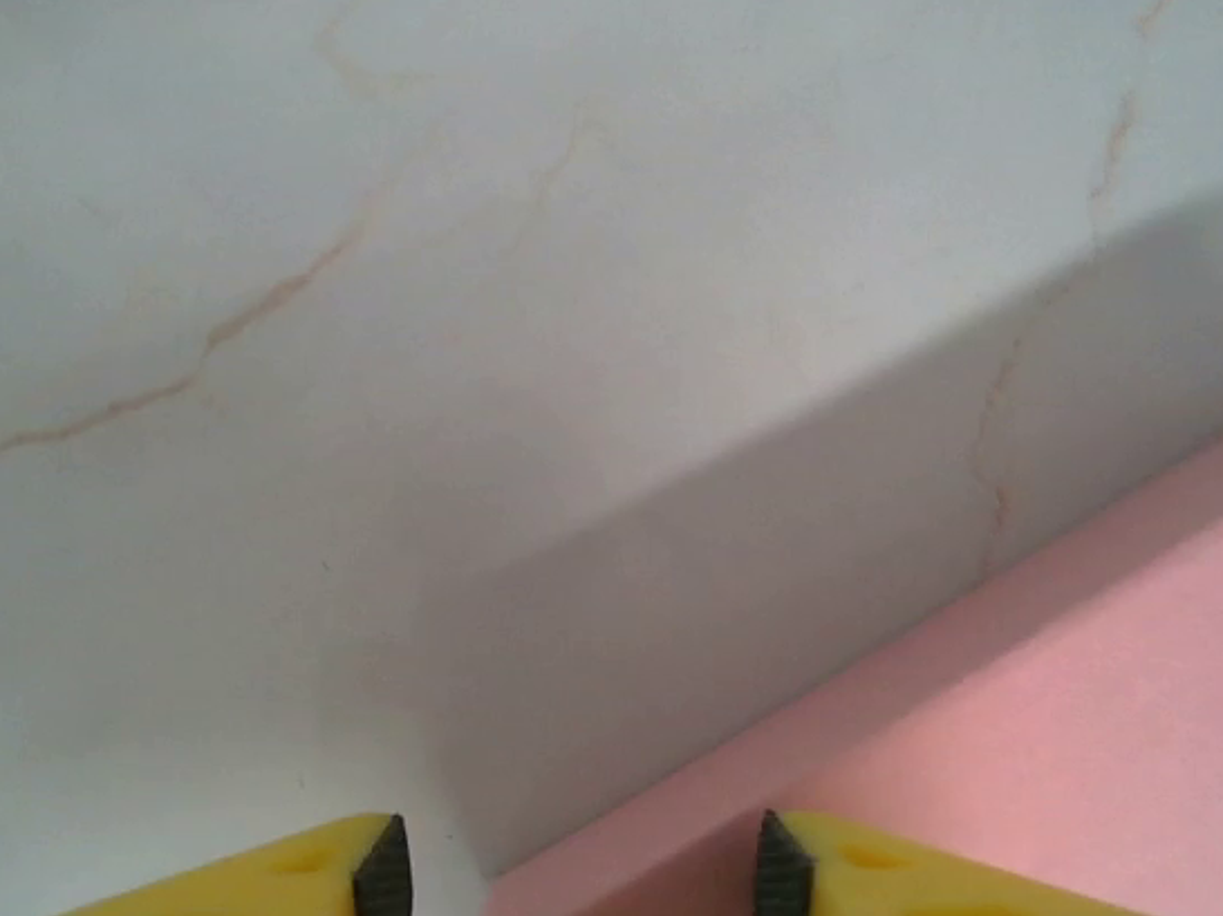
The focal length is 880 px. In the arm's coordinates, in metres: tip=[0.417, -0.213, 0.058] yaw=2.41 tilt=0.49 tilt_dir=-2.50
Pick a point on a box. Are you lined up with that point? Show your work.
Box: pixel (1018, 733)
Going straight down, the gripper lands at: (558, 770)
Offset right in the image ≈ 0.049 m
Offset up in the image ≈ 0.011 m
Image right, in the arm's axes = (cos(yaw), sin(yaw)) = (cos(2.41), sin(2.41)) = (-0.744, 0.668)
Image up, in the arm's axes = (-sin(yaw), cos(yaw)) = (-0.668, -0.744)
Move = offset right × image right + offset up × image up = 0.049 × (-0.744, 0.668) + 0.011 × (-0.668, -0.744) = (-0.044, 0.025) m
Target = tip + move = (0.417, -0.213) + (-0.044, 0.025) = (0.373, -0.188) m
Distance to move = √((-0.044)² + 0.025²) = 0.051 m
Lined up (within 0.02 m)? 0.051 ≥ 0.02, so no
